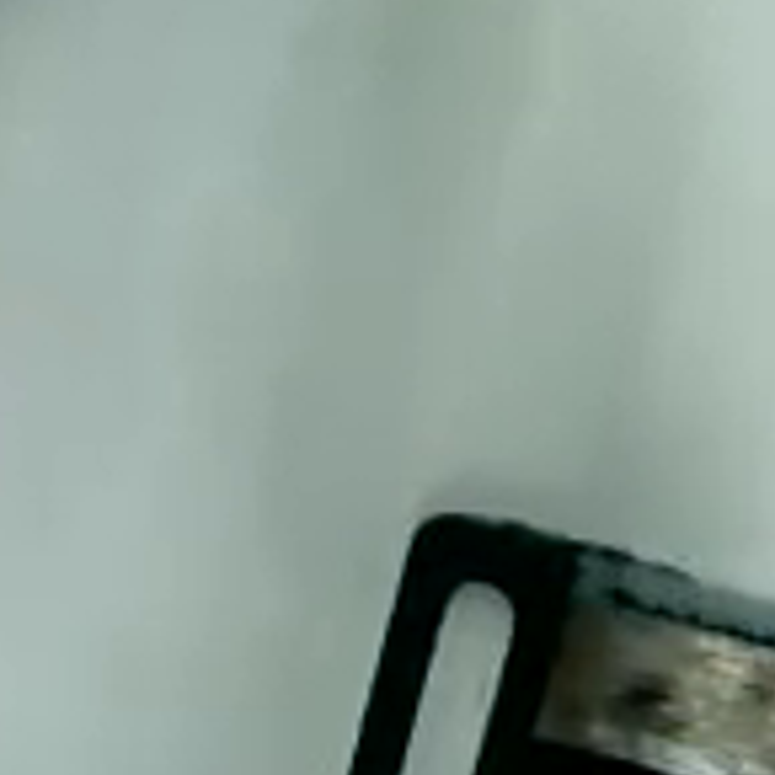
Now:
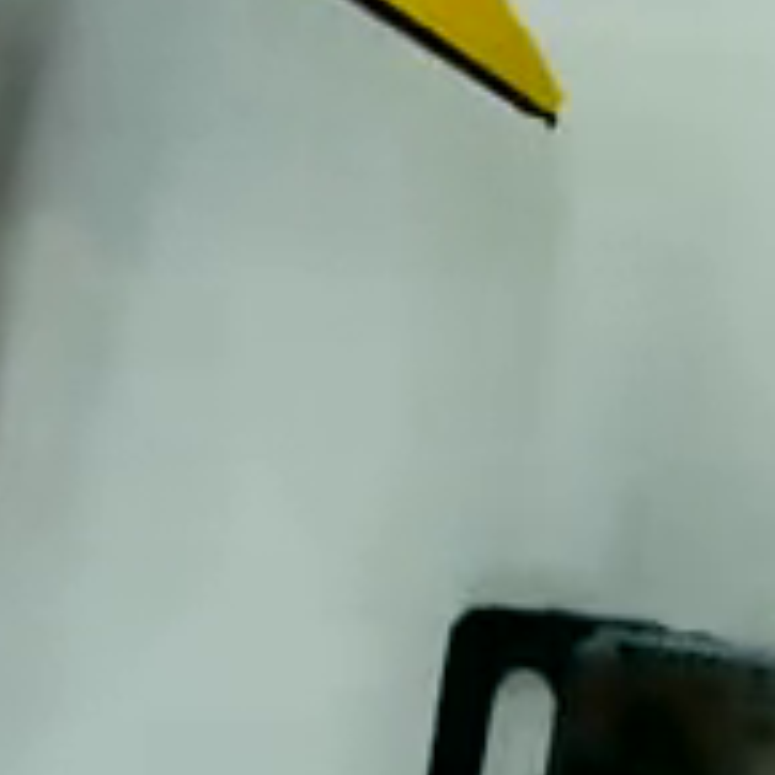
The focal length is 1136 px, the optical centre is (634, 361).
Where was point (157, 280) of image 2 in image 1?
[88, 97]
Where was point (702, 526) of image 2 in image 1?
[670, 450]
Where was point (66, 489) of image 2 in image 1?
out of view
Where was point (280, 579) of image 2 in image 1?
[196, 451]
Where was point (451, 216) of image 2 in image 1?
[433, 71]
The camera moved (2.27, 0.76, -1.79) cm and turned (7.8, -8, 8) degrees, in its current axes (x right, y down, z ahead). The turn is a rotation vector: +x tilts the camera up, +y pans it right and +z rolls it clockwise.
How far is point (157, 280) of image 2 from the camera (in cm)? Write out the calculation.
In image 1: (88, 97)
Lens distortion: too large to triangulate
Depth ≈ 22.2 cm
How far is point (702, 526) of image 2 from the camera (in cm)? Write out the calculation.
In image 1: (670, 450)
Lens distortion: small
With the camera's turn undone = (670, 450) rotated by (-7.8, 8, -8) degrees = (856, 593)
Parallax in x = 856 - 702 = 154 px
Pixels from centre = 856 - 634 = 222 px
Depth = (focal length * move right - pixels from centre * move ahead) / parallax = (1136 * 2.27 - 222 * (-1.79)) / 154 = (2578.72 - (-397.38)) / 154 = 2976.1 / 154 = 19.3 cm
